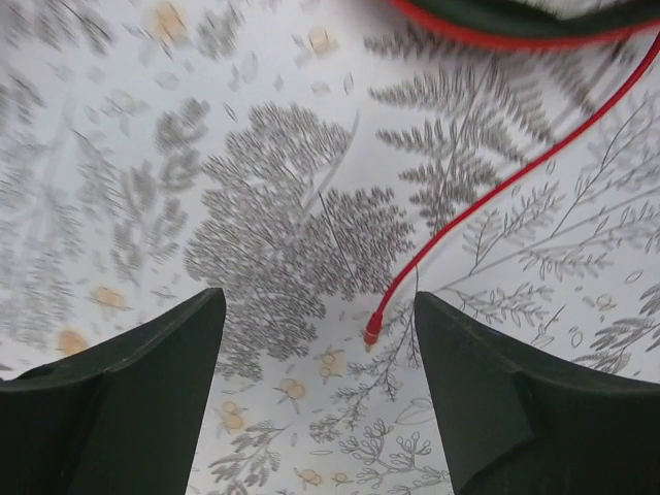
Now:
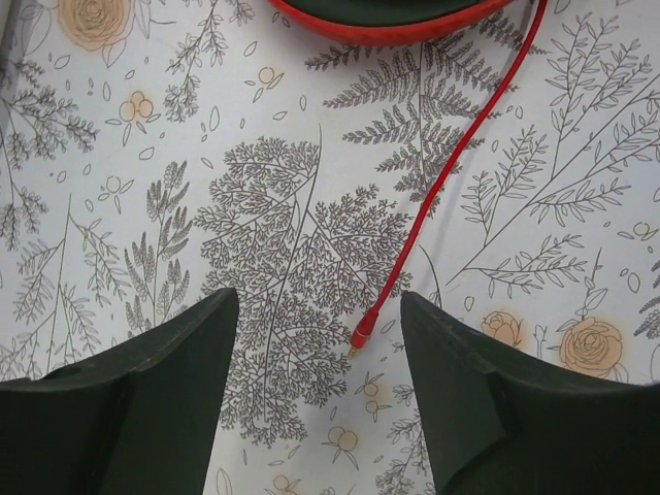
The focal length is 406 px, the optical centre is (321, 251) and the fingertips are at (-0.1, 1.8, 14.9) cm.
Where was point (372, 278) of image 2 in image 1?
[361, 272]
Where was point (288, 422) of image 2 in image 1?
[248, 364]
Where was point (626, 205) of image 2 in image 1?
[601, 278]
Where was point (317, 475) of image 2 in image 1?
[261, 409]
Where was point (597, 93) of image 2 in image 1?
[626, 173]
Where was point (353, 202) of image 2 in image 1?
[365, 199]
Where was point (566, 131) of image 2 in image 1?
[583, 198]
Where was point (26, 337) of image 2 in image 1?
[4, 226]
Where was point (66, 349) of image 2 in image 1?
[45, 248]
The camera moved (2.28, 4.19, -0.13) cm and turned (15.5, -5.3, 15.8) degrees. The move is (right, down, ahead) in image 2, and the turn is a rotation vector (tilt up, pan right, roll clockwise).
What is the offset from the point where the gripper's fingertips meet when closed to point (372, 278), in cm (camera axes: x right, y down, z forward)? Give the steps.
Same point in image 1: (361, 272)
Lens distortion: small
Corrected for the turn = (361, 272) rotated by (-15.5, 5.3, -15.8) degrees = (422, 368)
Shift in y = 368 - 278 = 90 px
Pixels from centre = 368 - 251 = 117 px
Depth = (focal length * move down - pixels from centre * move ahead) / shift = (406 * 4.19 - 117 * (-0.13)) / 90 = (1701.14 - (-15.21)) / 90 = 1716.35 / 90 = 19.1 cm
Right of the camera = (x - centre x) * depth / focal length = (372 - 321) * 19.1 / 406 = 2.4 cm
Down from the camera = (y - centre y) * depth / focal length = (278 - 251) * 19.1 / 406 = 1.3 cm
From the fingertips = (right, down, depth) - fingertips = (2.4, 1.3, 19.1) - (-0.1, 1.8, 14.9) = (2.5, -0.5, 4.2) cm
Would the fingertips close on that exact spot? no
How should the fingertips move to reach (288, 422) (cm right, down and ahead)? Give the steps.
Same point in image 1: (248, 364)
Lens distortion: small
Corrected for the turn = (248, 364) rotated by (-15.5, 5.3, -15.8) degrees = (333, 505)
Shift in y = 505 - 422 = 83 px
Pixels from centre = 505 - 251 = 254 px
Depth = (focal length * move down - pixels from centre * move ahead) / shift = (406 * 4.19 - 254 * (-0.13)) / 83 = (1701.14 - (-33.02)) / 83 = 1734.16 / 83 = 20.9 cm
Right of the camera = (x - centre x) * depth / focal length = (288 - 321) * 20.9 / 406 = -1.7 cm
Down from the camera = (y - centre y) * depth / focal length = (422 - 251) * 20.9 / 406 = 8.8 cm
From the fingertips = (right, down, depth) - fingertips = (-1.7, 8.8, 20.9) - (-0.1, 1.8, 14.9) = (-1.6, 7.0, 6.0) cm
Would the fingertips close on that exact spot? no
